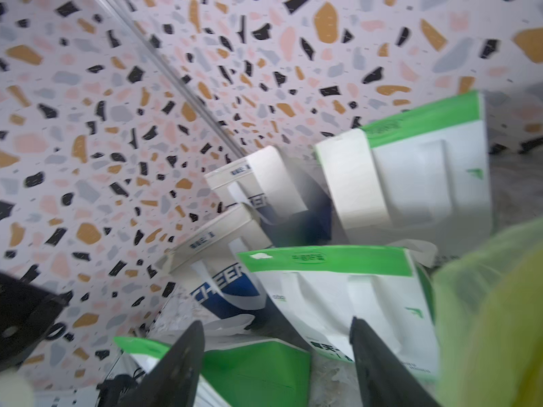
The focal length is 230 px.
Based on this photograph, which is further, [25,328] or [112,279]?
[112,279]

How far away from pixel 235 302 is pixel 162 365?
0.387 meters

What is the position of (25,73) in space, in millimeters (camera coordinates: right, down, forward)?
(-628, -310, 603)

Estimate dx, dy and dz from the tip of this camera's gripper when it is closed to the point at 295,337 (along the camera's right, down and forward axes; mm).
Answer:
(46, 206, 371)

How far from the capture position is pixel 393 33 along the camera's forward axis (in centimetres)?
39.0

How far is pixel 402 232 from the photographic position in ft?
1.097

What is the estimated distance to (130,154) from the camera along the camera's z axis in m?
0.769

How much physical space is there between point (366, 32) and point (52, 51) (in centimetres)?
79.4

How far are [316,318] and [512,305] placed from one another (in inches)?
7.07

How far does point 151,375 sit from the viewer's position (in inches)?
2.66

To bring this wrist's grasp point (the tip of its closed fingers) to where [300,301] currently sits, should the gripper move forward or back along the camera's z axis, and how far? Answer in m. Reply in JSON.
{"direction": "forward", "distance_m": 0.162}

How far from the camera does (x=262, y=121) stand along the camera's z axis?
0.780 metres

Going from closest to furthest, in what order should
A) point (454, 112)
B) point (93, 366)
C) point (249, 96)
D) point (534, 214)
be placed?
1. point (454, 112)
2. point (534, 214)
3. point (249, 96)
4. point (93, 366)

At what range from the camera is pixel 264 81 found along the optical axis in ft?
2.076

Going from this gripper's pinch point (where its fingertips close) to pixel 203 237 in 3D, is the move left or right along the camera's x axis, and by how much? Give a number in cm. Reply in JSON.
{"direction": "left", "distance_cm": 12.0}

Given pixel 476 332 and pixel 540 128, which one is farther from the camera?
pixel 540 128

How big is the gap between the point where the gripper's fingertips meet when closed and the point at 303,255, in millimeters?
148

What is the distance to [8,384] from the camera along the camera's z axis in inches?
7.73

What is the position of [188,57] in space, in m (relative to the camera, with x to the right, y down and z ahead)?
(-0.254, -0.420, 0.708)

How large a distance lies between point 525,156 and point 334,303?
0.476 metres

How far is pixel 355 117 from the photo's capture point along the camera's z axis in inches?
22.41

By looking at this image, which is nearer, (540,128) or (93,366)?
(540,128)

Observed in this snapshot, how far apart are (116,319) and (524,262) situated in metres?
0.995

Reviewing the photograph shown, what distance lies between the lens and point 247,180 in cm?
48.0

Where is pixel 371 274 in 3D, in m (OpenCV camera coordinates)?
(0.093, 0.061, 0.207)

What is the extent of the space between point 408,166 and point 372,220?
8.8cm

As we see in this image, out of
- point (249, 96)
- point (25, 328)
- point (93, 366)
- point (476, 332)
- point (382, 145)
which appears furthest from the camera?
point (93, 366)
